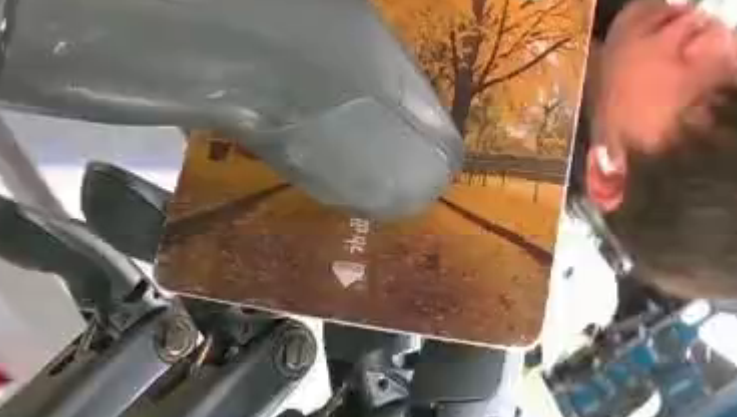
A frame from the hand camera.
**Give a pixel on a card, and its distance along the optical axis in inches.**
[507, 79], 5 inches

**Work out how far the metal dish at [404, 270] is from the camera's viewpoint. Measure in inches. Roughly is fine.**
not visible

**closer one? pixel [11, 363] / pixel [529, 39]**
pixel [529, 39]

